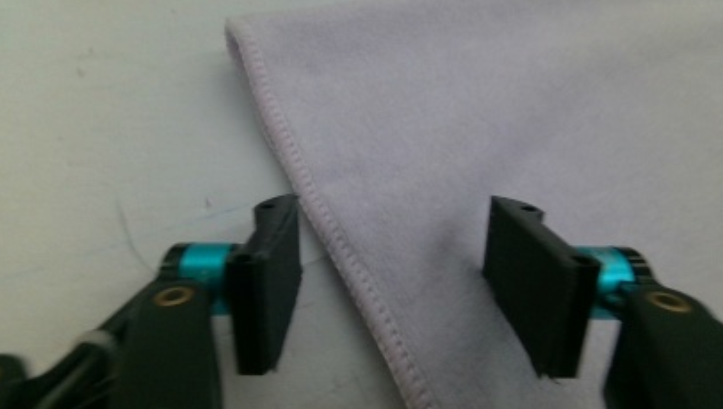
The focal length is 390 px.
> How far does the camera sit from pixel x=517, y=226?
0.083 m
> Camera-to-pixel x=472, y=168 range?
0.118 m
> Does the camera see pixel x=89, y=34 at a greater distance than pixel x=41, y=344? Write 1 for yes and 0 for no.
1
